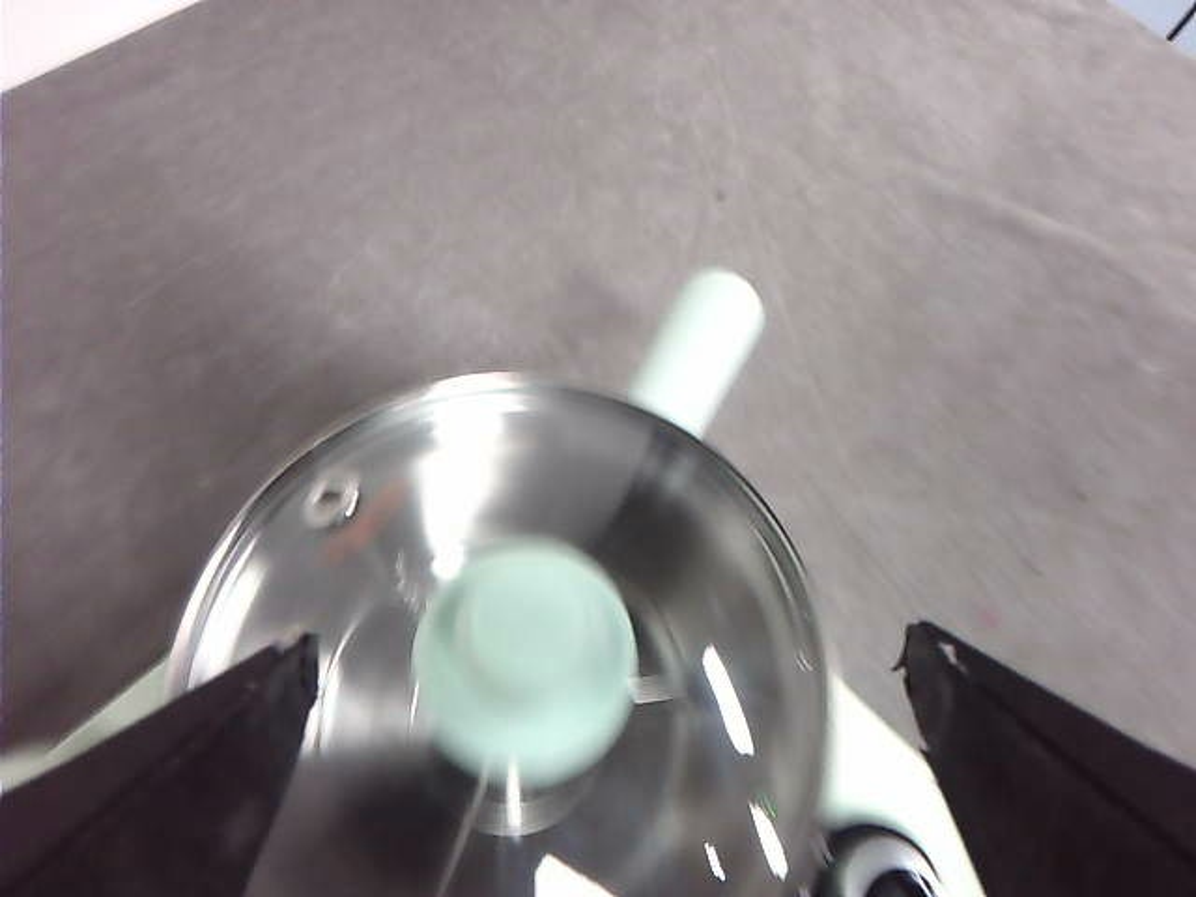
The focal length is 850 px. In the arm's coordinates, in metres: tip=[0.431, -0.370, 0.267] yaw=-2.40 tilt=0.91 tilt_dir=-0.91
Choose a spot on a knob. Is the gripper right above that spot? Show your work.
Knob: pixel (526, 658)
Where the gripper would land: (584, 753)
Error right in the image ≈ -0.013 m
Error up in the image ≈ 0.012 m
Image right, in the arm's axes = (cos(yaw), sin(yaw)) = (cos(-2.40), sin(-2.40)) = (-0.737, -0.675)
Image up, in the arm's axes = (-sin(yaw), cos(yaw)) = (0.675, -0.737)
Move = error right · image right + error up · image up = -0.013 · (-0.737, -0.675) + 0.012 · (0.675, -0.737) = (0.018, 0.000) m
Target = tip + move = (0.431, -0.370) + (0.018, 0.000) = (0.449, -0.370) m
Distance to move = √(0.018² + 0.000²) = 0.018 m
Lined up (within 0.02 m)? 0.018 < 0.02, so yes
